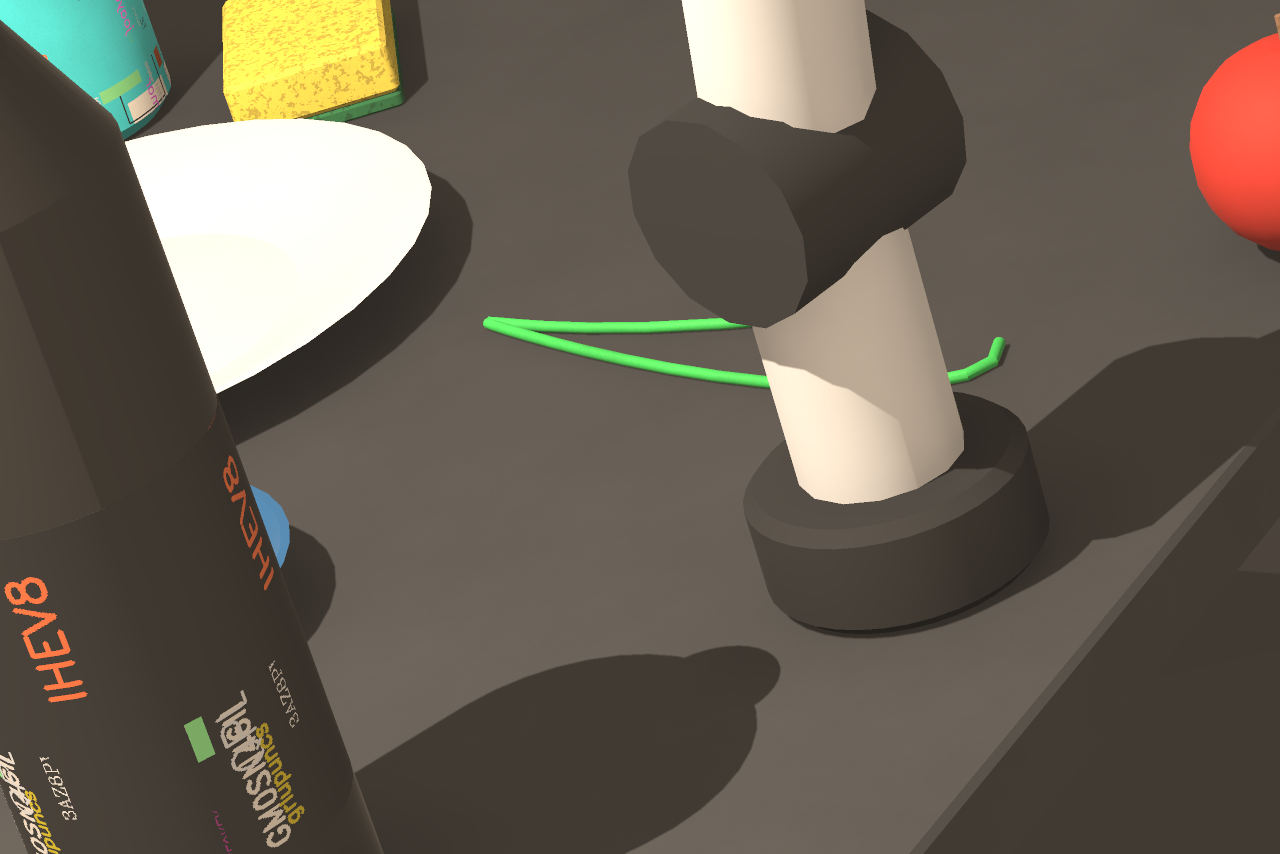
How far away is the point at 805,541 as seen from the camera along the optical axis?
118.6cm

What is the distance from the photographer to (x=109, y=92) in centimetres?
168.4

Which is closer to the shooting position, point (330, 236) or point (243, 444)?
point (243, 444)

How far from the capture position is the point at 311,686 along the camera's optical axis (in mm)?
1102

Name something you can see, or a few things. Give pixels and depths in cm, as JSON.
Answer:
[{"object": "sponge", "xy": [310, 59], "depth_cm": 164.2}]

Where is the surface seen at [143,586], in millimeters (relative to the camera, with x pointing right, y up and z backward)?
(-123, -40, -1050)

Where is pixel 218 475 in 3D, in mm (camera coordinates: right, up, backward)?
(-106, -12, -1065)

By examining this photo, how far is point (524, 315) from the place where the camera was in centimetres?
144.7

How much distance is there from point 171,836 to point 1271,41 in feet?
1.481

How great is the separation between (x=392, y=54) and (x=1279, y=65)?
1.526ft

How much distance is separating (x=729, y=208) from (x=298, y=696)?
0.177 m

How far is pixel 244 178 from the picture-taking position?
1.592 meters

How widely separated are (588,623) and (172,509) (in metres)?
0.223

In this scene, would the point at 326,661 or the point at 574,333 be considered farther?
the point at 574,333

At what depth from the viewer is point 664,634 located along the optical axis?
4.029 feet

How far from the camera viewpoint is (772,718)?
3.840ft

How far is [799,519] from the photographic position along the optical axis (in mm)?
1192

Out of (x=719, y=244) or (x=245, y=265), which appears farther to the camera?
(x=245, y=265)
